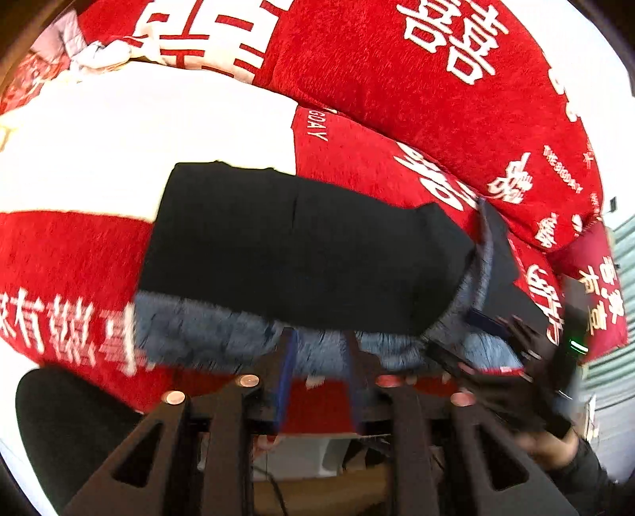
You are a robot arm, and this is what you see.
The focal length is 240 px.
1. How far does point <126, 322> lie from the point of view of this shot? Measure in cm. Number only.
14.0
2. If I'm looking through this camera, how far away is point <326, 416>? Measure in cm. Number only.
18.8
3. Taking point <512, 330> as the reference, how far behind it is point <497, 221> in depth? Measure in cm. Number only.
27.6
